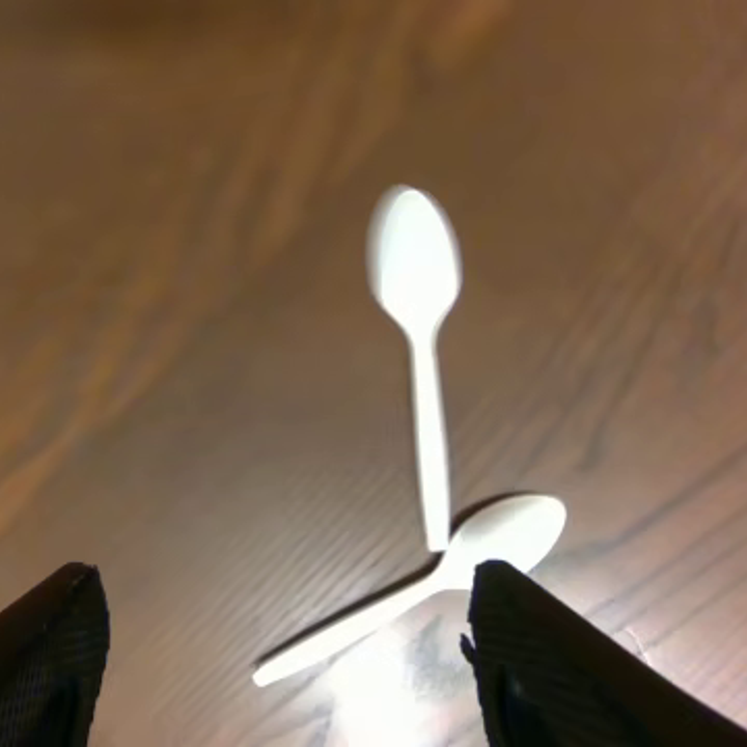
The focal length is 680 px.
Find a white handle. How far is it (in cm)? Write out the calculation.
Location: (345, 631)
Edge pixels: (254, 677), (438, 585)
Apparent span = sqrt((438 - 254)^2 + (677 - 585)^2) = 206 px
True span: about 10.3 cm
Depth = focal length * true span / apparent span = 680 * 10.3 / 206 = 34.0 cm
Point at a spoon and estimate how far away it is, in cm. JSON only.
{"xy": [511, 530], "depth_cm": 31.6}
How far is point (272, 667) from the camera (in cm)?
33.6
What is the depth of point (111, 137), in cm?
31.1
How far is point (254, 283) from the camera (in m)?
0.315
